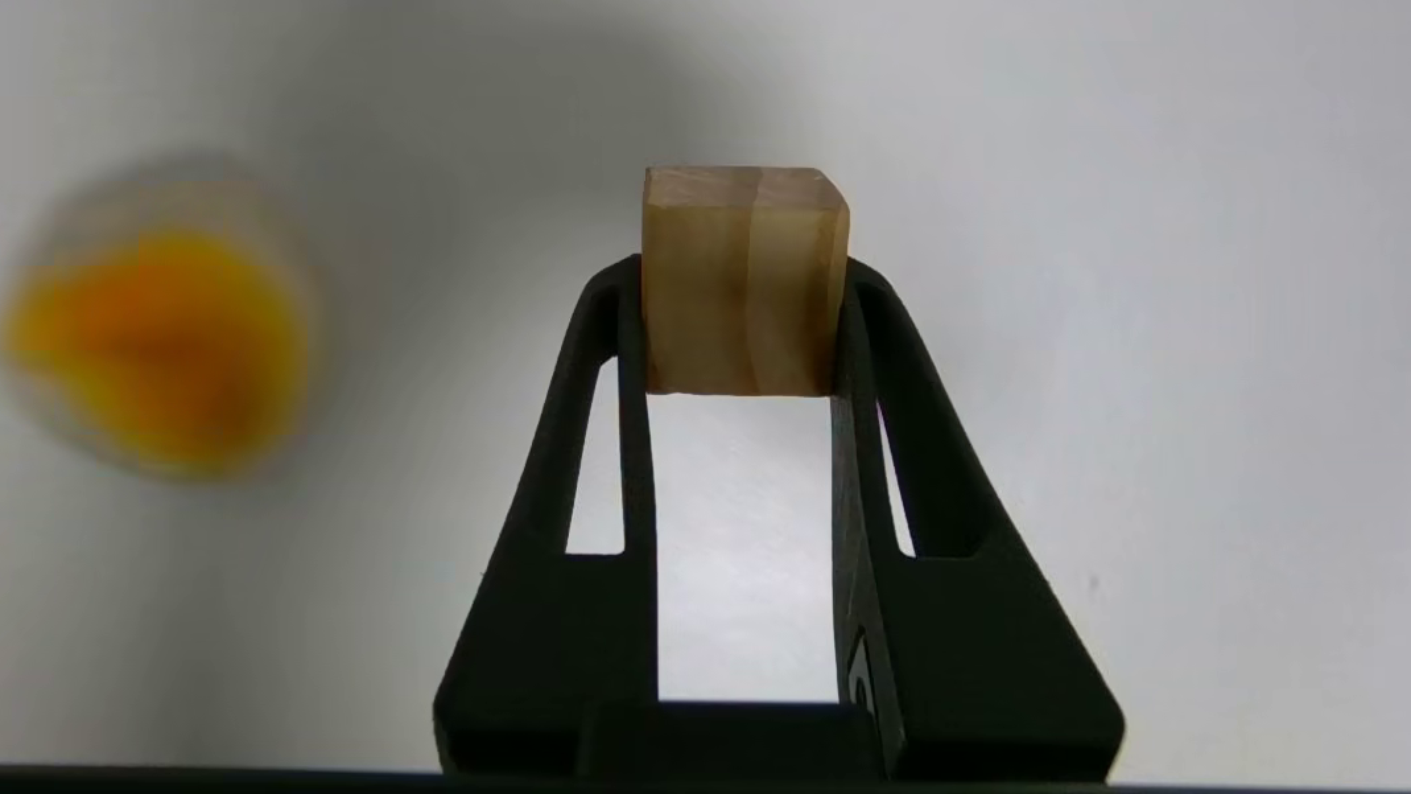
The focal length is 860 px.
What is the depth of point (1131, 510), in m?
0.23
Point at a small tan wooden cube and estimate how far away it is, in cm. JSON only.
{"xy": [730, 326], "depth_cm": 12.6}
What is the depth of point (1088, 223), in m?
0.22
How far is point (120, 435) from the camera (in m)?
0.18
